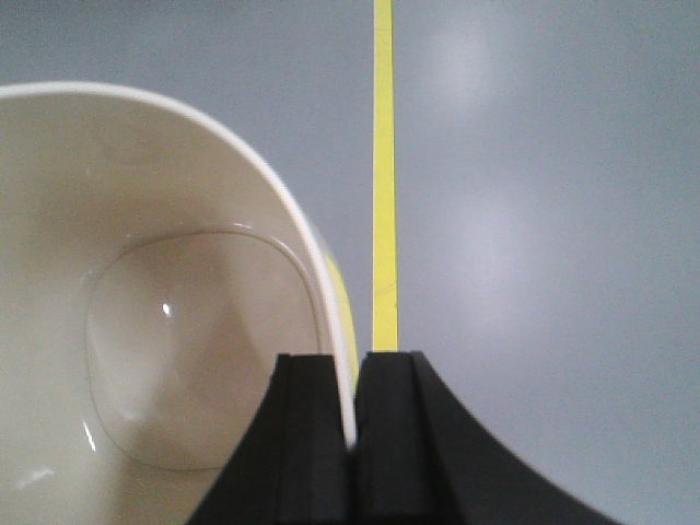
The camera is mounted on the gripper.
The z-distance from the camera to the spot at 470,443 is 8 cm.
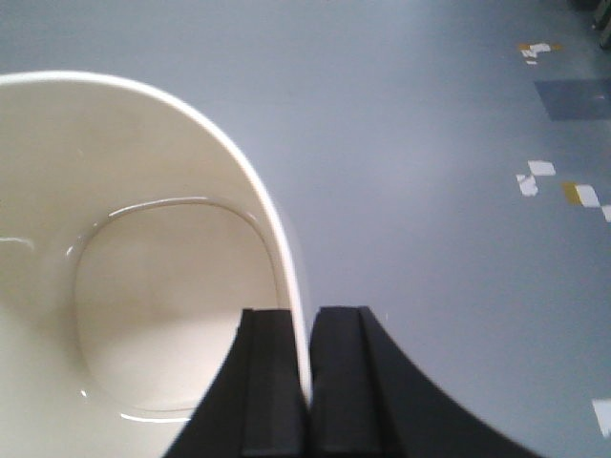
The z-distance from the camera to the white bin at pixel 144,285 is 24 cm.
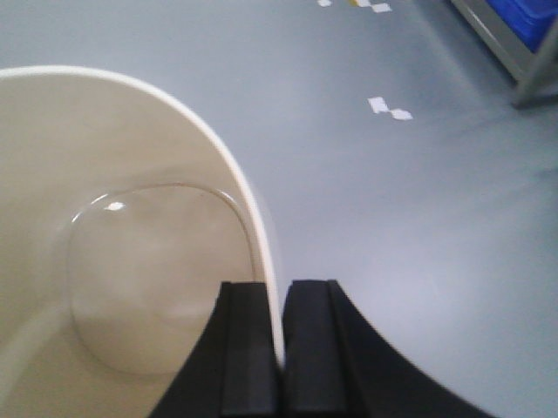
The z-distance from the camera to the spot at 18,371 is 22 cm.
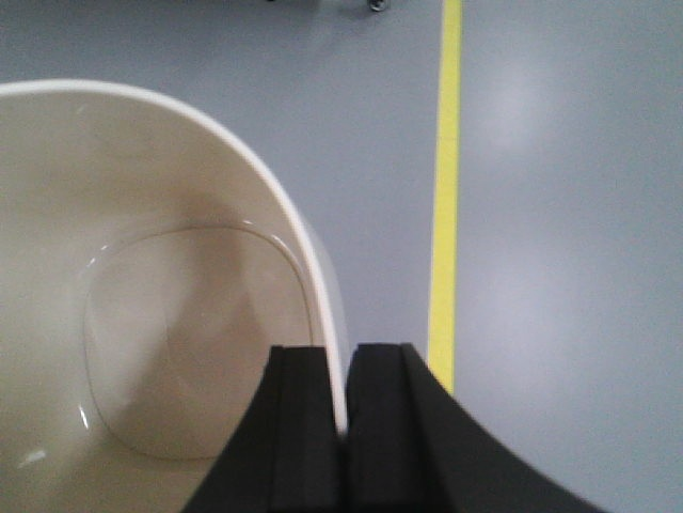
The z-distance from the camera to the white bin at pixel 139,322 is 27 cm.
